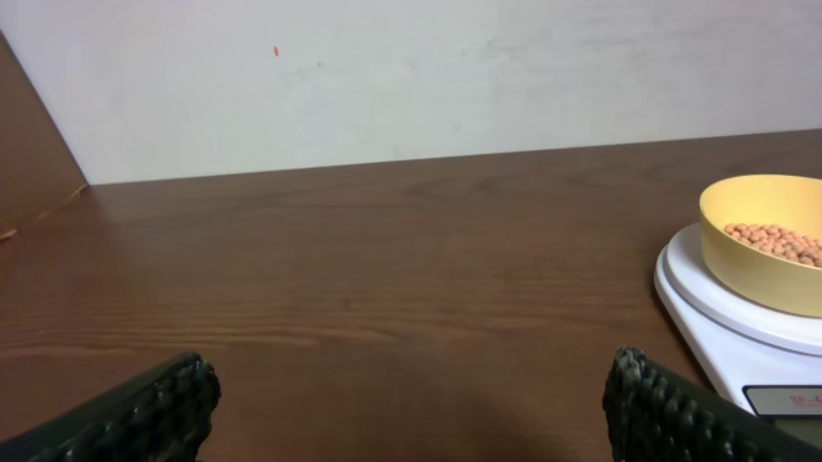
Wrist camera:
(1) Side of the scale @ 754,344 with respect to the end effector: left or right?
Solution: right
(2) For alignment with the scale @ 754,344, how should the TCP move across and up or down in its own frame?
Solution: right by 8.4 inches, down by 4.1 inches
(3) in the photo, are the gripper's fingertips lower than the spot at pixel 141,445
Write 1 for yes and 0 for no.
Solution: 0
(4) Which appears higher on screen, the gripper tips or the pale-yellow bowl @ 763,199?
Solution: the pale-yellow bowl @ 763,199
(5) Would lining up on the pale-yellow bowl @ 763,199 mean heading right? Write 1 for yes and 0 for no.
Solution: 1
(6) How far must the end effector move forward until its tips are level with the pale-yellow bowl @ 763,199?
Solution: roughly 8.8 inches
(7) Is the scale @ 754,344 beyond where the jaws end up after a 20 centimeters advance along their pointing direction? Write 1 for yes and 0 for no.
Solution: 0
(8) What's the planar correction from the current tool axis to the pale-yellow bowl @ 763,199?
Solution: right by 10.5 inches, down by 1.7 inches
